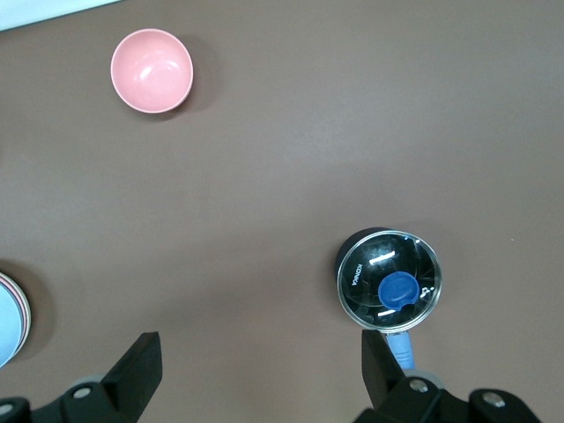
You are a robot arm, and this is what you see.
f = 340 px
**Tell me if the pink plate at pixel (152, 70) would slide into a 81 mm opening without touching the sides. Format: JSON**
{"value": false}

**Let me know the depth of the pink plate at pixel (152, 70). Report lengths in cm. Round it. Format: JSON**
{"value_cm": 60}

